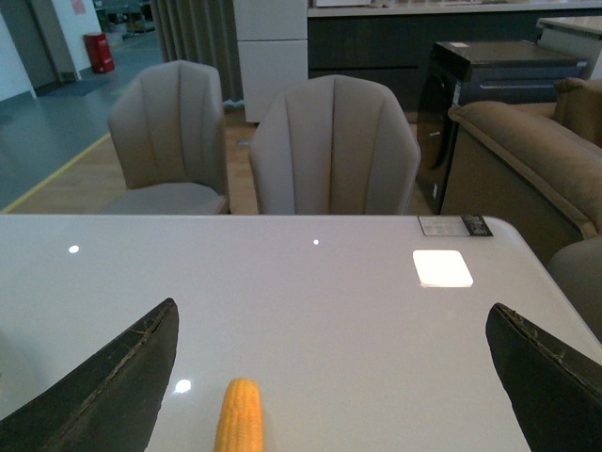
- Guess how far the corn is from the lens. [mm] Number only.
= 372
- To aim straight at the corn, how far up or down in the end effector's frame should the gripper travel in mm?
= 276 down
